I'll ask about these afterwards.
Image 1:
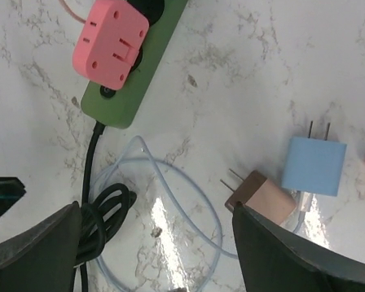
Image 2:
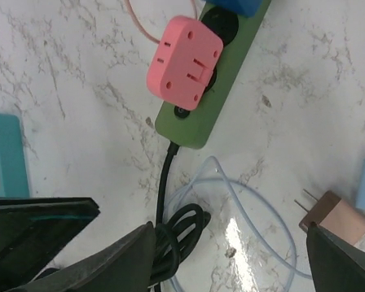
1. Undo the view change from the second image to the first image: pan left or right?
Left
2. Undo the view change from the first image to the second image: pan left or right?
Right
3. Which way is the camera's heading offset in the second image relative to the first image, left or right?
Left
